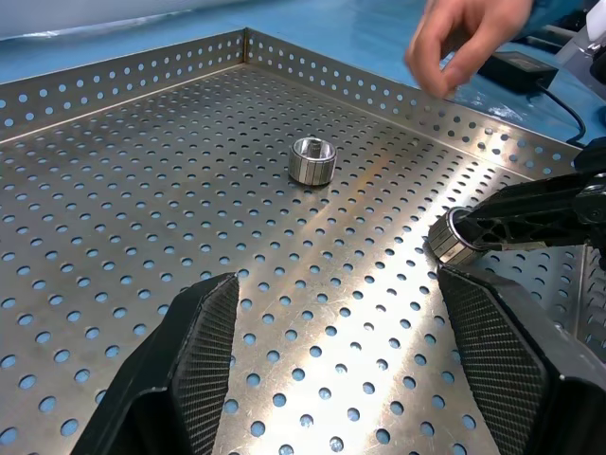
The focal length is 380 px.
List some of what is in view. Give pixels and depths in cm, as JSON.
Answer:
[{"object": "metal rollers", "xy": [313, 160], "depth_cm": 26.3}]

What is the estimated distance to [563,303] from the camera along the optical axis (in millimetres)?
226

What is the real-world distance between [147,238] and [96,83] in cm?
18.3

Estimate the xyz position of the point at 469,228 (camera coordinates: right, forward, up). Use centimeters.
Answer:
(9.9, 22.5, 0.3)

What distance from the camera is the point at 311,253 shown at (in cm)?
23.0

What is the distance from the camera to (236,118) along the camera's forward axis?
0.346 meters

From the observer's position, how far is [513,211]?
19.7 cm

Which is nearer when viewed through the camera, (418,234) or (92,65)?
(418,234)

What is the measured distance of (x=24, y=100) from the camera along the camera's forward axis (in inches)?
11.24

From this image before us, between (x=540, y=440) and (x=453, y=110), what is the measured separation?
0.333 m

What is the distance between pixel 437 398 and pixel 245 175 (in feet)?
0.646

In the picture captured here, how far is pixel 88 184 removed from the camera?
25.8cm

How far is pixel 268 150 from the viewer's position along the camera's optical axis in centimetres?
31.2

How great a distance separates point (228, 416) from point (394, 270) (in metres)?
0.124

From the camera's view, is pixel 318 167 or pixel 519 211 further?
pixel 318 167

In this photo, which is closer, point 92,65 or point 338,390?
point 338,390

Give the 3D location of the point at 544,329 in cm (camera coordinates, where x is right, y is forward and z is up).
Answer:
(4.4, 6.8, -1.8)

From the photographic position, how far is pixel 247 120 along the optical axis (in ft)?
1.129
